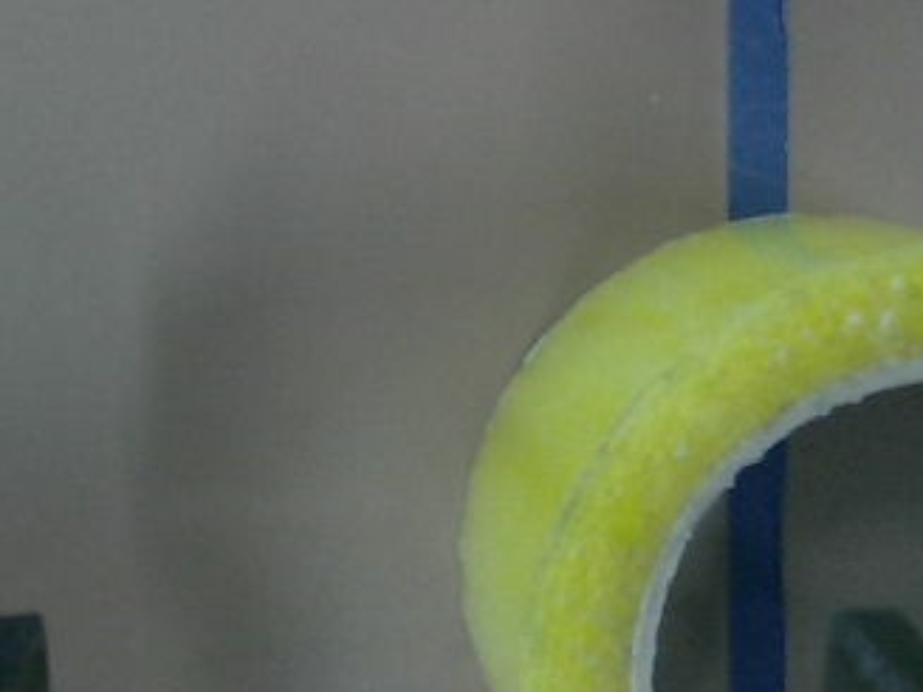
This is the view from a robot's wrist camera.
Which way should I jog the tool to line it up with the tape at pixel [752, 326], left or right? right
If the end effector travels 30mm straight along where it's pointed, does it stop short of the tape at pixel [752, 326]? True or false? False.
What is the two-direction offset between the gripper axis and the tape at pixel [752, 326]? Right 40mm, up 37mm.
